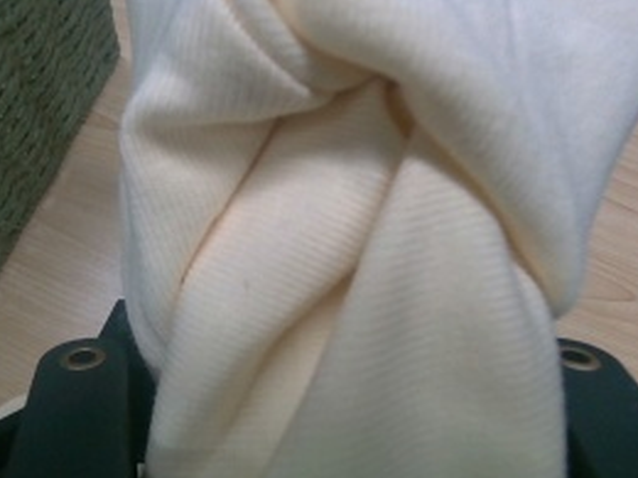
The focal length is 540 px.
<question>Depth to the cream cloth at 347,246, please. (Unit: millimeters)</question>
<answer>63 millimeters</answer>
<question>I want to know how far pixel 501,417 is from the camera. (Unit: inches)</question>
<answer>2.4 inches</answer>
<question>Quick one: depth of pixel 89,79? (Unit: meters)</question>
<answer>0.245 meters</answer>
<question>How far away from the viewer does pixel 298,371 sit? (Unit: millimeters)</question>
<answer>68 millimeters</answer>
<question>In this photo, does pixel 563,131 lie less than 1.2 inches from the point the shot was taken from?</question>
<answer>no</answer>
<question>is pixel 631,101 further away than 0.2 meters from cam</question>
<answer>no</answer>
